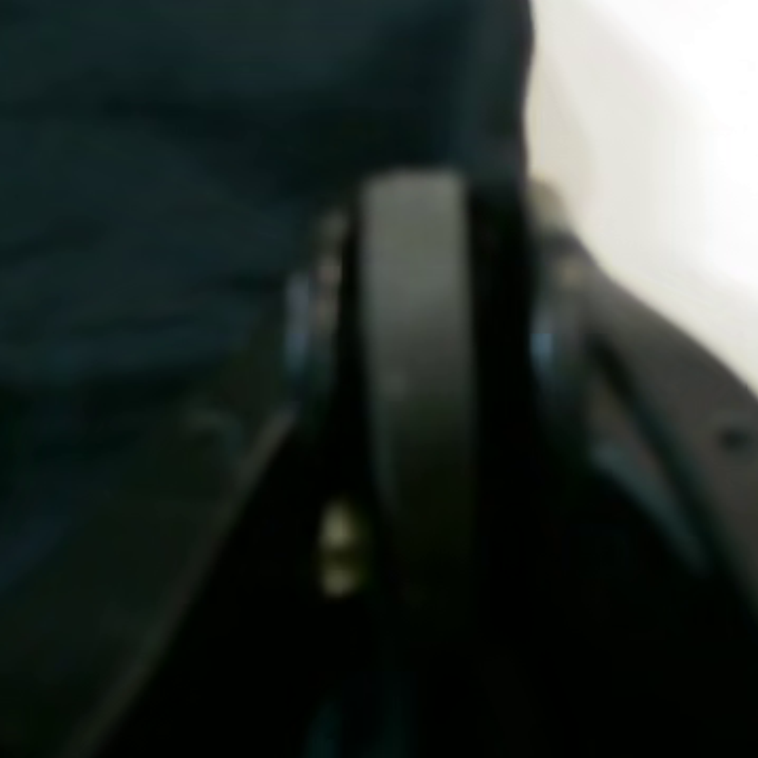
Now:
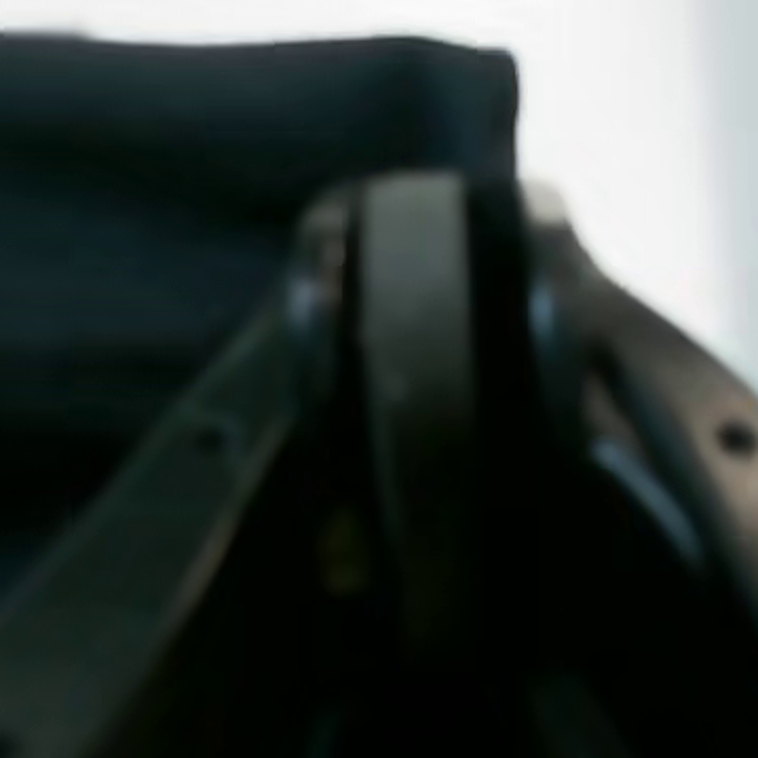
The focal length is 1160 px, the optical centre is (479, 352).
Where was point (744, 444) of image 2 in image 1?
on the gripper
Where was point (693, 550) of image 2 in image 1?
on the gripper
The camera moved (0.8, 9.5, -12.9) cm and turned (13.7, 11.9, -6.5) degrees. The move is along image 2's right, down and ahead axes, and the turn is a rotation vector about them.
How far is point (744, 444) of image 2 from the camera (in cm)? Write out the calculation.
In image 1: it moves with the camera, so can't triangulate
Estimated depth ≈ 8.6 cm
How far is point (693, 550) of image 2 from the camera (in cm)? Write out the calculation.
In image 1: it moves with the camera, so can't triangulate
Estimated depth ≈ 7.7 cm
